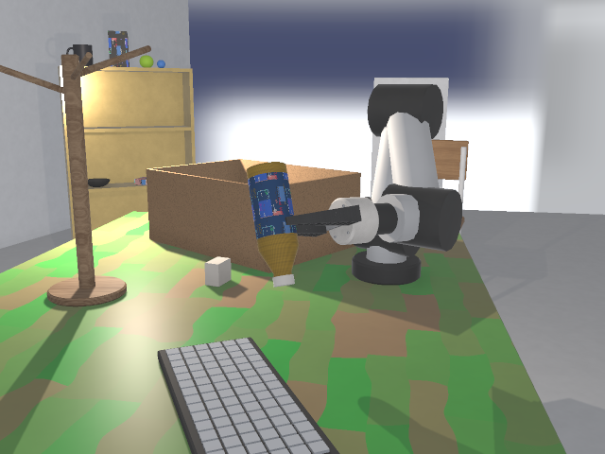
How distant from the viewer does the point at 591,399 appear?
218.5 centimetres

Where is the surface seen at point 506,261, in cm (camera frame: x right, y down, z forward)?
(134.9, 22.8, 395.8)

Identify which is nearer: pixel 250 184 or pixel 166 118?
pixel 250 184

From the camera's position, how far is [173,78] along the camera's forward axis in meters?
3.18

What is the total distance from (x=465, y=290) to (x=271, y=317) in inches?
14.57

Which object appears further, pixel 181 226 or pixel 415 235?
pixel 181 226

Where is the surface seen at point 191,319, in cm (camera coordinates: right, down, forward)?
(-17.4, 14.5, 93.8)

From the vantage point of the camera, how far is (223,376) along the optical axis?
2.343 ft

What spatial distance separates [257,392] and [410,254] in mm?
525

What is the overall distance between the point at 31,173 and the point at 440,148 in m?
2.99

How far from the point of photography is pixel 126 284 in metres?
1.07

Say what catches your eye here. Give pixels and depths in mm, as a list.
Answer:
- bottle (273, 219): 827 mm
- block (217, 271): 1085 mm

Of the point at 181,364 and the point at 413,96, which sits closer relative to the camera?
the point at 181,364

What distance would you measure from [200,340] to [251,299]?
18.6 centimetres

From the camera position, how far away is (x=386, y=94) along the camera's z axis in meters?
1.12

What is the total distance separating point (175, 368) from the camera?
735mm

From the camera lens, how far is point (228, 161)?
5.171 ft

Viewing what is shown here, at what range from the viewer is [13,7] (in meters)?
4.11
